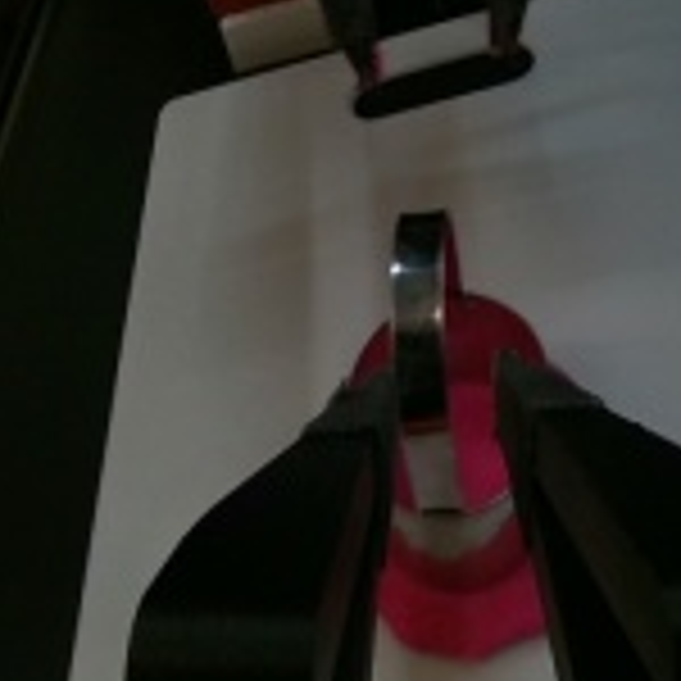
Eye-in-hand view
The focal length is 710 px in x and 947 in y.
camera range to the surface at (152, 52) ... 15.3 inches
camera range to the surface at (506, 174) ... 11.1 inches
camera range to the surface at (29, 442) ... 11.1 inches
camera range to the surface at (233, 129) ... 13.4 inches
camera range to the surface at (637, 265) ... 9.6 inches
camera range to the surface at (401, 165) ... 11.8 inches
